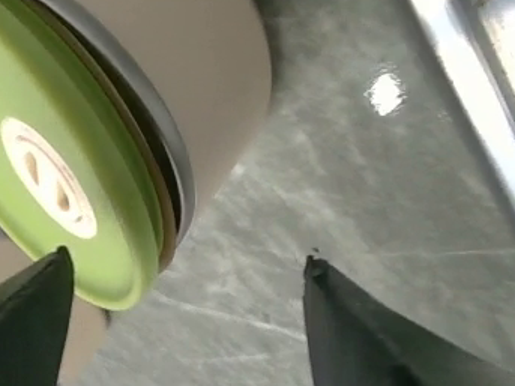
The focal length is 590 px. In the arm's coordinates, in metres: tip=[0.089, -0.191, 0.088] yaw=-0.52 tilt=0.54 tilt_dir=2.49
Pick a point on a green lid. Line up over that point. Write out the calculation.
Green lid: pixel (21, 119)
Spot straight below the gripper: (322, 96)
Error right in the image ≈ -0.058 m
Error up in the image ≈ 0.019 m, after correcting for the viewing angle (in raw pixels, the point is below the landing spot)
Image right, in the arm's axes = (cos(yaw), sin(yaw)) = (cos(-0.52), sin(-0.52)) = (0.868, -0.497)
Image up, in the arm's axes = (-sin(yaw), cos(yaw)) = (0.497, 0.868)
Move = error right × image right + error up × image up = -0.058 × (0.868, -0.497) + 0.019 × (0.497, 0.868) = (-0.041, 0.045) m
New position = tip + move = (0.089, -0.191) + (-0.041, 0.045) = (0.048, -0.146) m
Length of the move = √((-0.041)² + 0.045²) = 0.061 m
Lined up already (within 0.02 m)? 0.061 ≥ 0.02, so no
